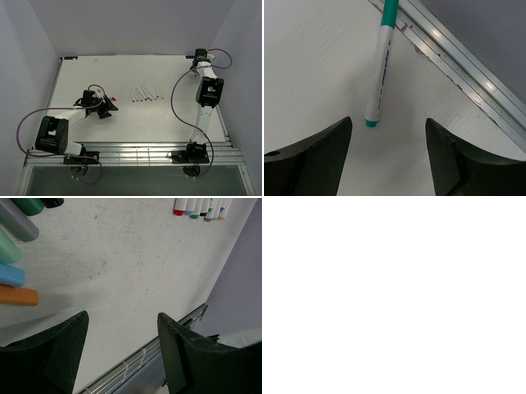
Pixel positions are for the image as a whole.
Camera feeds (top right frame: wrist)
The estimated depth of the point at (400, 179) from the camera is 7.3 inches.
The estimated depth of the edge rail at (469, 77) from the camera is 7.3 inches.
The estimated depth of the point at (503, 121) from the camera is 7.3 inches.
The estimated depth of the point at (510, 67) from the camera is 6.3 inches.
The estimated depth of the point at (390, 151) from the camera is 7.1 inches.
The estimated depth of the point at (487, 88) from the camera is 7.2 inches.
